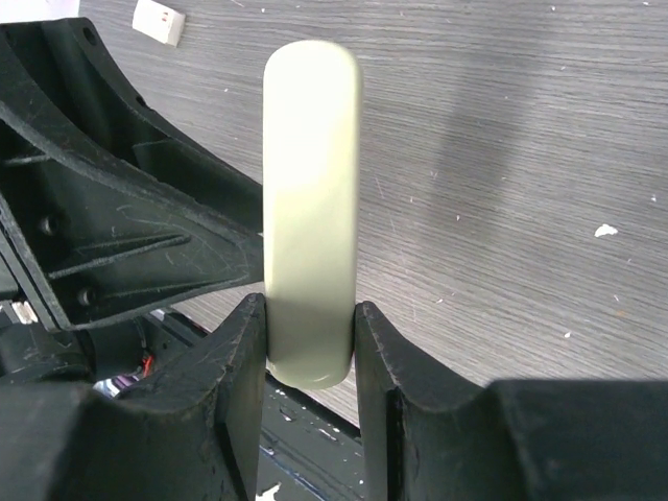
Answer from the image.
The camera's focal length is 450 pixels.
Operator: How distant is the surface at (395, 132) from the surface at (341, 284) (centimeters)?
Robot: approx. 21.0cm
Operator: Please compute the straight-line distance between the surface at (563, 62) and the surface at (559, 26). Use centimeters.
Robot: approx. 2.0cm
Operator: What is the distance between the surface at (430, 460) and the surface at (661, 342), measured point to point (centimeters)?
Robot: approx. 24.6cm
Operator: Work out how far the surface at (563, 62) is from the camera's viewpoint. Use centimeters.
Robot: approx. 26.0cm
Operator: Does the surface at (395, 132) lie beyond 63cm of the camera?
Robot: no
